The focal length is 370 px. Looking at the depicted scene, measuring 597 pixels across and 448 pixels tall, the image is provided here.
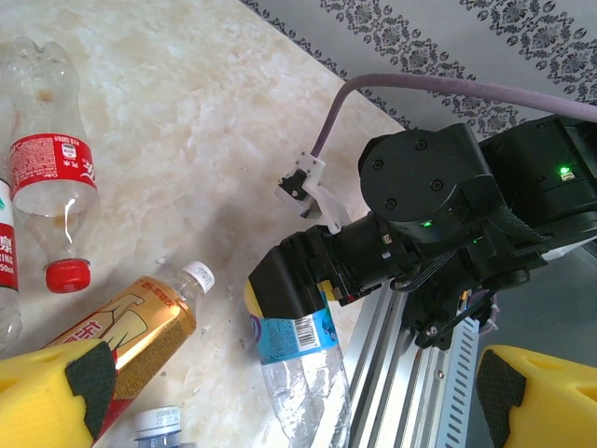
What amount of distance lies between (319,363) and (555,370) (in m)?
0.249

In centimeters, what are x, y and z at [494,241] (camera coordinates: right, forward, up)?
(21.5, 38.8, -1.5)

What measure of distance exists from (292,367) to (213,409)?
82mm

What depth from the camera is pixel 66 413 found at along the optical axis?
7.7 centimetres

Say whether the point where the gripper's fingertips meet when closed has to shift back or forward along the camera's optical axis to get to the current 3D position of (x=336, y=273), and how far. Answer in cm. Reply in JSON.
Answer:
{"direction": "forward", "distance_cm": 18.4}

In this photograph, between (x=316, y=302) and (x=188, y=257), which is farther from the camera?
(x=188, y=257)

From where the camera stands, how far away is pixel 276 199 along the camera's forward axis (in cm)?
45.0

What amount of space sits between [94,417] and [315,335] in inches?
9.06

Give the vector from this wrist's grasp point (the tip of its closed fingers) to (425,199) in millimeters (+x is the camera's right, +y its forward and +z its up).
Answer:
(73, 109, 50)

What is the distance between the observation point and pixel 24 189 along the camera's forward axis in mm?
285

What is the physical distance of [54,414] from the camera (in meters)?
0.073

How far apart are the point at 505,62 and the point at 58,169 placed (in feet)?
2.053

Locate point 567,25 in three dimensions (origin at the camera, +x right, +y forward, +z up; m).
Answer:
(0.384, 0.507, 0.281)

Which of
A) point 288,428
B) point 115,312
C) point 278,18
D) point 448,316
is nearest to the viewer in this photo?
point 115,312

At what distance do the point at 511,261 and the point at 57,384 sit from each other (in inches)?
16.37

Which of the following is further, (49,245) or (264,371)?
(264,371)

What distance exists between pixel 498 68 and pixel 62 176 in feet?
2.044

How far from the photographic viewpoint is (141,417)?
0.264 metres

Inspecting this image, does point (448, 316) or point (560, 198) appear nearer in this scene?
point (560, 198)

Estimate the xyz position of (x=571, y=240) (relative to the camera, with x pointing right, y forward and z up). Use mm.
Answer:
(182, 237, -9)

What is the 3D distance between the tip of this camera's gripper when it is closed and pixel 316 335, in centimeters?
21.8

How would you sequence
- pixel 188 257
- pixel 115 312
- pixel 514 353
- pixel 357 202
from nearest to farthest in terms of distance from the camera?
pixel 514 353
pixel 115 312
pixel 188 257
pixel 357 202

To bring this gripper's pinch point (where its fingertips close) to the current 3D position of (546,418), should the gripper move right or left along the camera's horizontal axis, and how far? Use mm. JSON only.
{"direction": "right", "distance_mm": 48}

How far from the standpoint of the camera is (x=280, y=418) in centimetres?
32.2

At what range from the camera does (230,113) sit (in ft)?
1.574

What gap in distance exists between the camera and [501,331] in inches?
20.32

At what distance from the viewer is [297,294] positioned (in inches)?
11.17
